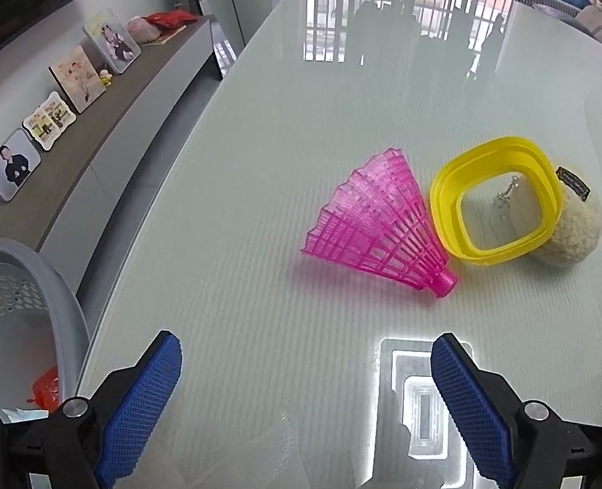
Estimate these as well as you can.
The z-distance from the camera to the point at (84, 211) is thirty inches.
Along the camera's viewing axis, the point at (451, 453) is five inches out.
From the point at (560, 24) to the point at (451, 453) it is forty inches.
